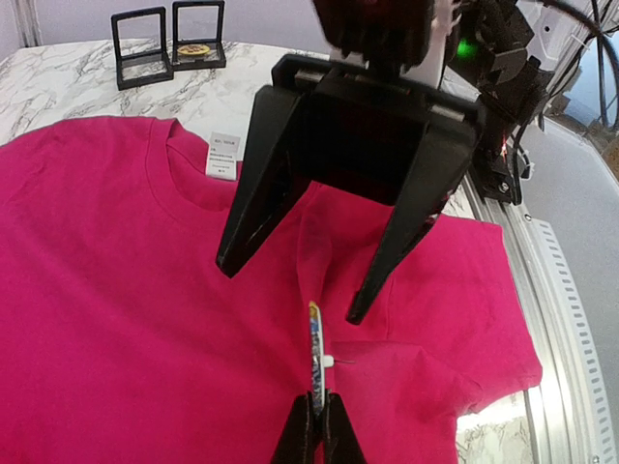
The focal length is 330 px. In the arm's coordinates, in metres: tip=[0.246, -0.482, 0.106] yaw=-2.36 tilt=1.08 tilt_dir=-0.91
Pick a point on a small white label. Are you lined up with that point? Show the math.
Small white label: at (224, 145)
Spot straight below the gripper: (285, 424)
Gap right in the picture ≈ -0.064 m
Gap up in the picture ≈ 0.212 m
Picture right, in the arm's axes = (cos(yaw), sin(yaw)) = (cos(-2.36), sin(-2.36)) = (-0.710, -0.704)
Picture up, in the arm's axes = (-sin(yaw), cos(yaw)) = (0.704, -0.710)
Move = gap right × picture right + gap up × picture up = -0.064 × (-0.710, -0.704) + 0.212 × (0.704, -0.710) = (0.195, -0.105) m
Target = tip + move = (0.246, -0.482) + (0.195, -0.105) = (0.441, -0.587) m
Length of the move = √(0.195² + (-0.105)²) = 0.221 m
Lined up (within 0.02 m)? 0.221 ≥ 0.02, so no
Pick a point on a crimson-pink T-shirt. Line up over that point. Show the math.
Crimson-pink T-shirt: at (142, 357)
Spot straight below the gripper: (285, 424)
Gap right in the picture ≈ -0.085 m
Gap up in the picture ≈ 0.029 m
Picture right, in the arm's axes = (cos(yaw), sin(yaw)) = (cos(-2.36), sin(-2.36)) = (-0.710, -0.704)
Picture up, in the arm's axes = (-sin(yaw), cos(yaw)) = (0.704, -0.710)
Move = gap right × picture right + gap up × picture up = -0.085 × (-0.710, -0.704) + 0.029 × (0.704, -0.710) = (0.081, 0.039) m
Target = tip + move = (0.246, -0.482) + (0.081, 0.039) = (0.327, -0.443) m
Length of the move = √(0.081² + 0.039²) = 0.090 m
Lined up to begin with (within 0.02 m)? 0.090 ≥ 0.02, so no
